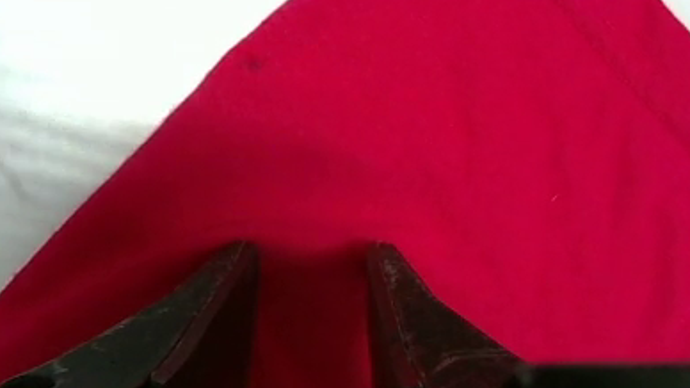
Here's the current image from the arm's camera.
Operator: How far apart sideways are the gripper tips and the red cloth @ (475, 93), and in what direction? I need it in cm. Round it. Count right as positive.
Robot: +4
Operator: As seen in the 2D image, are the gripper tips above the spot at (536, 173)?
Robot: no
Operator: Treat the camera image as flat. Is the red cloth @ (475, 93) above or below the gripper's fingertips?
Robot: above
